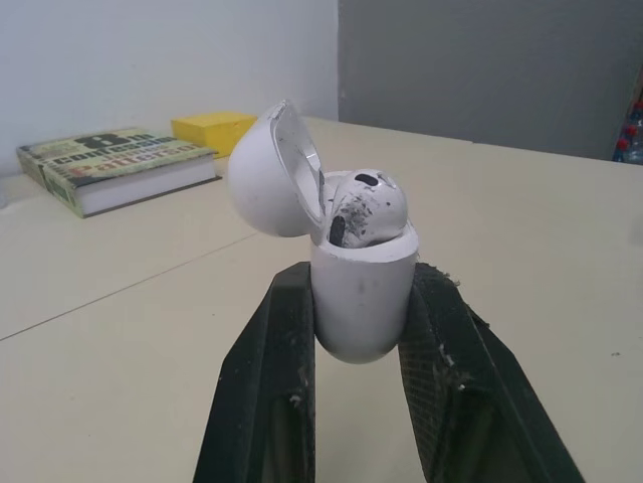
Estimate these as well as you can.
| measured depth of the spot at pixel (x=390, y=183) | 72 millimetres |
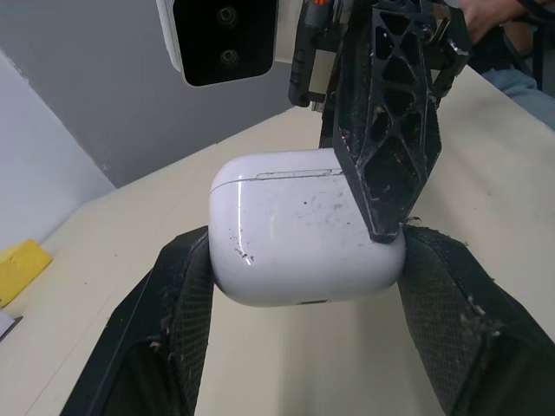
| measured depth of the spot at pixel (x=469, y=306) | 62 millimetres |
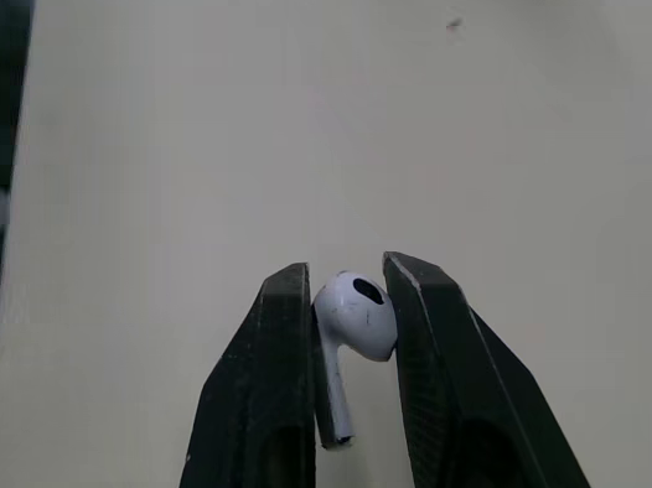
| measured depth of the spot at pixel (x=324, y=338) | 85 millimetres |
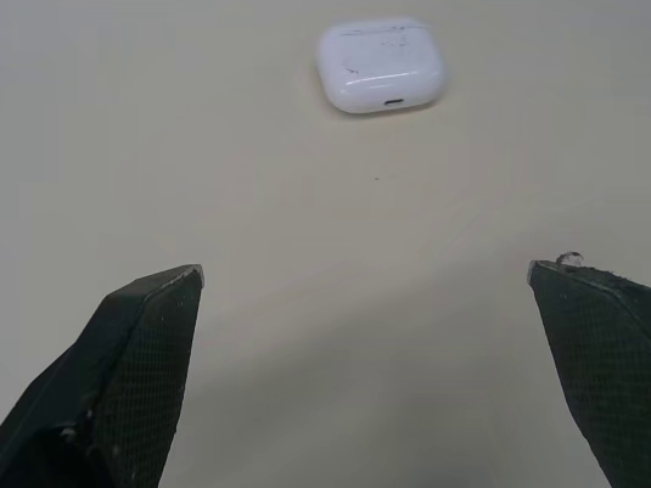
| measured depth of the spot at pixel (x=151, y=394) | 71 millimetres |
